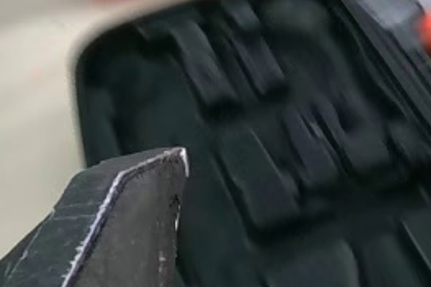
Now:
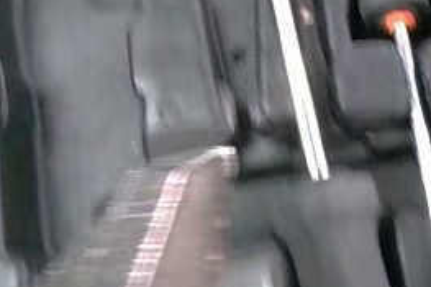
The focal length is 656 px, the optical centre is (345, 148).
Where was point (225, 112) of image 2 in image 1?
[290, 184]
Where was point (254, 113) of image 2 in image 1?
[305, 183]
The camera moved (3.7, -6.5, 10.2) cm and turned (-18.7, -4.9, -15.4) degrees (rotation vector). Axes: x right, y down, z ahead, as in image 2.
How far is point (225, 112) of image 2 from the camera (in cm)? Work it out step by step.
Match in image 1: (290, 184)
Lens distortion: small
Without the rotation = (290, 184) rotated by (18.7, 4.9, 15.4) degrees = (367, -41)
Disparity in y = -41 - 112 = -153 px
Pixels from centre = -41 - 148 = -189 px
Depth = (focal length * move down - pixels from centre * move ahead) / disparity = (656 * (-6.5) - (-189) * 10.2) / (-153) = (-4264 - (-1927.8)) / (-153) = -2336.2 / (-153) = 15.3 cm
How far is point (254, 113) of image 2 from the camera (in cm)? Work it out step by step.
Match in image 1: (305, 183)
Lens distortion: small
Without the rotation = (305, 183) rotated by (18.7, 4.9, 15.4) degrees = (382, -38)
Disparity in y = -38 - 113 = -151 px
Pixels from centre = -38 - 148 = -186 px
Depth = (focal length * move down - pixels from centre * move ahead) / disparity = (656 * (-6.5) - (-186) * 10.2) / (-151) = (-4264 - (-1897.2)) / (-151) = -2366.8 / (-151) = 15.7 cm
